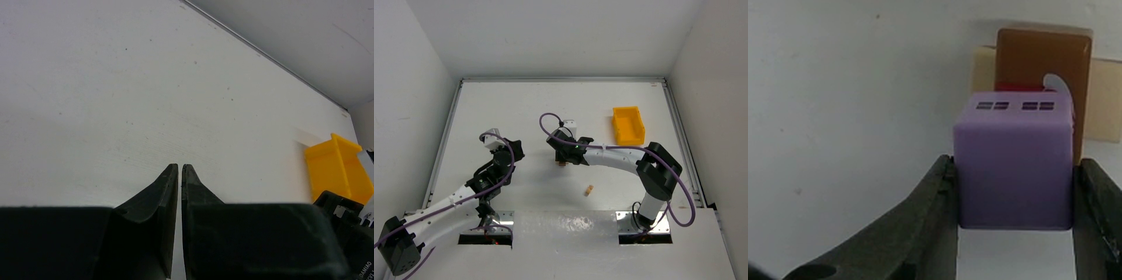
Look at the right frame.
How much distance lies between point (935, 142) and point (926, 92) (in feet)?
0.07

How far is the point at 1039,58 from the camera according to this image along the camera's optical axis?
16.6 centimetres

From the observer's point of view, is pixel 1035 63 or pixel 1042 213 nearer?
pixel 1042 213

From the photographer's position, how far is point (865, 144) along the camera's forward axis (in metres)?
0.24

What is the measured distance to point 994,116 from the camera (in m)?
0.14

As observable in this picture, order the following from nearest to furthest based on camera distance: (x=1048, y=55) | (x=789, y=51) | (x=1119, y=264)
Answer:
1. (x=1119, y=264)
2. (x=1048, y=55)
3. (x=789, y=51)

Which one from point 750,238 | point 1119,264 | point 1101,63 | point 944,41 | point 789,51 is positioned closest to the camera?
point 1119,264

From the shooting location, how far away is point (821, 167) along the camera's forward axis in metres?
0.25

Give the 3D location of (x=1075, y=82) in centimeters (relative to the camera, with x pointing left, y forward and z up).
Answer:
(-4.4, 16.5, 1.8)

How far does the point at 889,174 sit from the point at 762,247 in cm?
7.3

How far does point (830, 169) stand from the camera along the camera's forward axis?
247 mm

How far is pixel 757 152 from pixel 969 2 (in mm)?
117

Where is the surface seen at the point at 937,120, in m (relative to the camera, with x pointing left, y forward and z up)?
(-0.002, 0.227, 0.008)

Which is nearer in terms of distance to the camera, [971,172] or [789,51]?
[971,172]

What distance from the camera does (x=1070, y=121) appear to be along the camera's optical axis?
0.431 feet

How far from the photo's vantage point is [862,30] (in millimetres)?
226

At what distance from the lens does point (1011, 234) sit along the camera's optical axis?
0.23 metres

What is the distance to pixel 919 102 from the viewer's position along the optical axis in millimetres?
227

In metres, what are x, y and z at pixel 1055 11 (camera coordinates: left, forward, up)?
(-0.046, 0.201, 0.049)

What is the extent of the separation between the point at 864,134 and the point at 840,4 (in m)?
0.06

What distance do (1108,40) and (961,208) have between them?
9.8 cm

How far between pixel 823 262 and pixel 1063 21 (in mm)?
147

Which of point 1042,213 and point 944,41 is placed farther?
point 944,41
